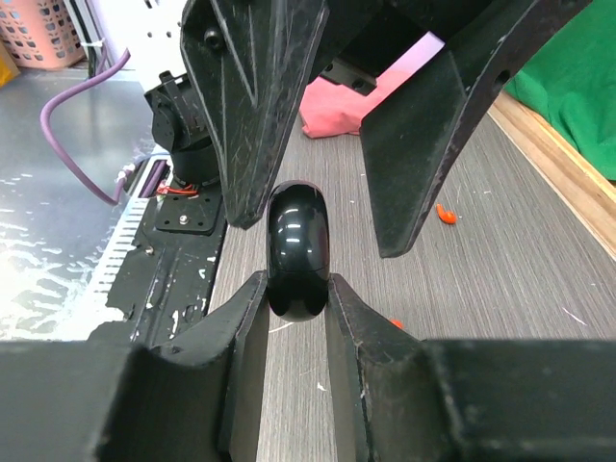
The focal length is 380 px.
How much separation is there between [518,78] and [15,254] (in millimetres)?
679

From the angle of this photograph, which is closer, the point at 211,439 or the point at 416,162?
the point at 211,439

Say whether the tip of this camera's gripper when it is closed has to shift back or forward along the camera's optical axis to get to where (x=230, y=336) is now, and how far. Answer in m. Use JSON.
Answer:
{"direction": "back", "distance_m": 0.066}

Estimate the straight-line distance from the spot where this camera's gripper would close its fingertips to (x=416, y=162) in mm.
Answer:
68

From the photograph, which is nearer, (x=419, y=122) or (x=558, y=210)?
(x=419, y=122)

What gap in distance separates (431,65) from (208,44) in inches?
3.55

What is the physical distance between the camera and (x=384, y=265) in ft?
1.379

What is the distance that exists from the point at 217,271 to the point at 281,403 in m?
0.157

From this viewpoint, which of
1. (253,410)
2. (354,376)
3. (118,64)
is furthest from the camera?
(118,64)

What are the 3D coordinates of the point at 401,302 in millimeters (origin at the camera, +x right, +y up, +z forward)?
(102, -70, 390)

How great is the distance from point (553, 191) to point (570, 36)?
0.658ft

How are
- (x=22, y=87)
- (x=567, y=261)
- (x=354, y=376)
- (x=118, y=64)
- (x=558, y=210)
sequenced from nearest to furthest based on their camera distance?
1. (x=354, y=376)
2. (x=118, y=64)
3. (x=567, y=261)
4. (x=558, y=210)
5. (x=22, y=87)

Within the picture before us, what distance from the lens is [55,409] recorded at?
0.100 feet

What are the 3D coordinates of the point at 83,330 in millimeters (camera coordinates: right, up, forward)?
(-212, -92, 361)

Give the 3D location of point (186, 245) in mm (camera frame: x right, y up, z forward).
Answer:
(-133, -12, 432)

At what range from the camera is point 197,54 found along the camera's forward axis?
138mm

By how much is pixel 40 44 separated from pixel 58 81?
6.0 cm

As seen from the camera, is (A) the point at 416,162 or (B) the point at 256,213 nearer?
(B) the point at 256,213

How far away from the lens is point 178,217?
17.82 inches

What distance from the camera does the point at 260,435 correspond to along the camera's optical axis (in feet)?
1.008

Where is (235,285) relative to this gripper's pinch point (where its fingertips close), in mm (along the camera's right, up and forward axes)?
(-69, -35, 251)

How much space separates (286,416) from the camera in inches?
12.50

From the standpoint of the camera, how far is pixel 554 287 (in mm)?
404

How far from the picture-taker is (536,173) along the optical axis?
0.526m

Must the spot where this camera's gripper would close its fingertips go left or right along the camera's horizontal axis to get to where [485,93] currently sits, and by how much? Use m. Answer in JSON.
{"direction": "right", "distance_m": 0.072}

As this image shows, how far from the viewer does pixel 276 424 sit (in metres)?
0.313

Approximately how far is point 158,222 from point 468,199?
390mm
